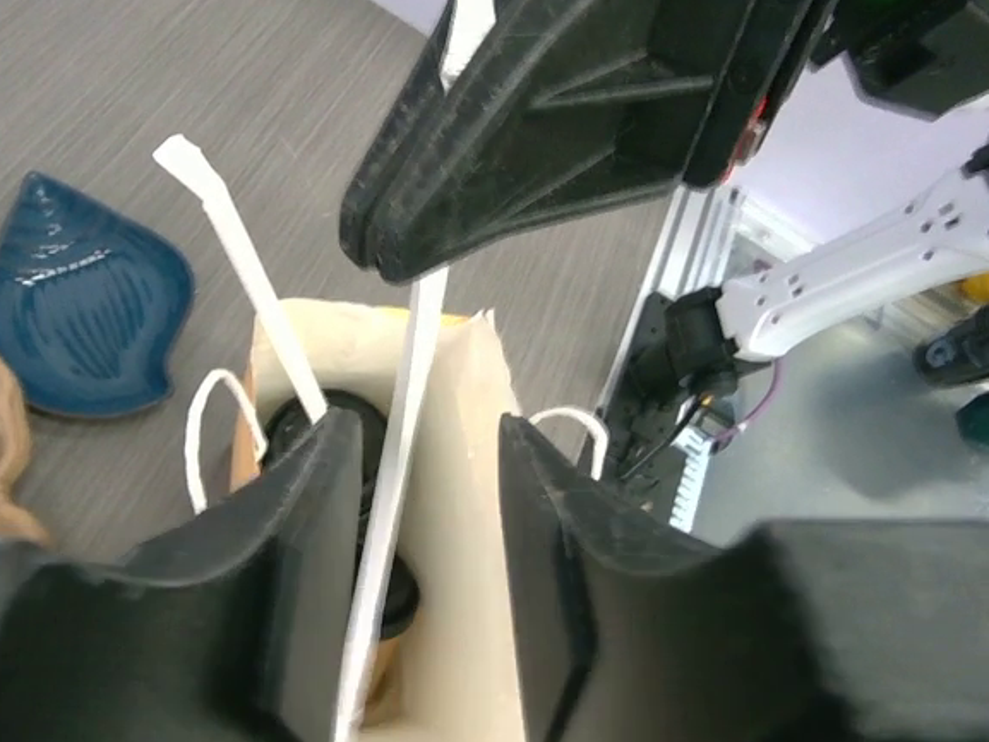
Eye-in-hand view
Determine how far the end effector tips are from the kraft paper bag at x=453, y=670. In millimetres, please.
Estimated at 291 mm.

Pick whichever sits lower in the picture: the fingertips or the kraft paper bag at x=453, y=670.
In the picture, the kraft paper bag at x=453, y=670 appears lower than the fingertips.

